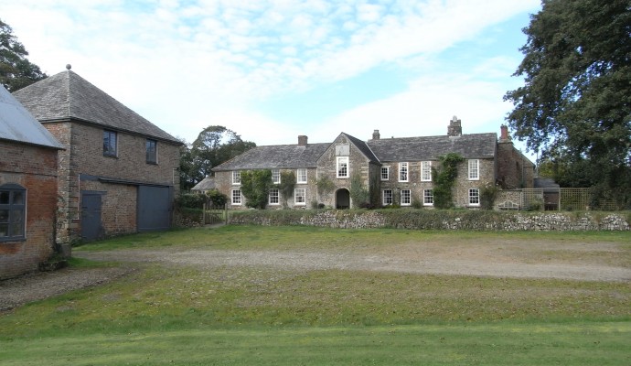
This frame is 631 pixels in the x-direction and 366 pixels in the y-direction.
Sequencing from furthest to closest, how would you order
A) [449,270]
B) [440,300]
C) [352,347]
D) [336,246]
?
1. [336,246]
2. [449,270]
3. [440,300]
4. [352,347]

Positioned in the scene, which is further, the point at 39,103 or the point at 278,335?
the point at 39,103

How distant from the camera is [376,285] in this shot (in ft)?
41.1

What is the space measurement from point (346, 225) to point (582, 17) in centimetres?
1828

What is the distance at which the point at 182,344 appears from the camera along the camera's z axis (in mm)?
7621

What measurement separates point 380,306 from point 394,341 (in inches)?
111

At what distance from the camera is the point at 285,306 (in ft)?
34.2

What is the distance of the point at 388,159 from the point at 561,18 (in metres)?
20.3

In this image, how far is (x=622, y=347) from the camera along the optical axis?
6656mm

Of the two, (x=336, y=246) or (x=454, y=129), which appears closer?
(x=336, y=246)

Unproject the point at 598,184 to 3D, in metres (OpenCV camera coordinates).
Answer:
(17.96, 0.09, 30.61)

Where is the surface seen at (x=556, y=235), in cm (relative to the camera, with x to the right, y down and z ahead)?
(1254, 274, 2511)

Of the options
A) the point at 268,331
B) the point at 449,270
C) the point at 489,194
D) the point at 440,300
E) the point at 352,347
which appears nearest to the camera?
the point at 352,347

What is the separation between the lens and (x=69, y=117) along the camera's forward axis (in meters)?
23.2

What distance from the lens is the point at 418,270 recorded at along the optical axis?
1498 centimetres

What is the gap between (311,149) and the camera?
49750mm

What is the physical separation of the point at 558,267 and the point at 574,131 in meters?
14.4

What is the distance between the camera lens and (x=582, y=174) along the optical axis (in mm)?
36531

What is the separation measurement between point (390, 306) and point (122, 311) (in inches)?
225

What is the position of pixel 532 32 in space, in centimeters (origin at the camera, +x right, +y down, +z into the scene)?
(1494, -1035, 3319)

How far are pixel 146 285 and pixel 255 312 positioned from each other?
4.37 m

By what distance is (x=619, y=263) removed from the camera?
52.9ft

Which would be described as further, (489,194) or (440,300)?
(489,194)
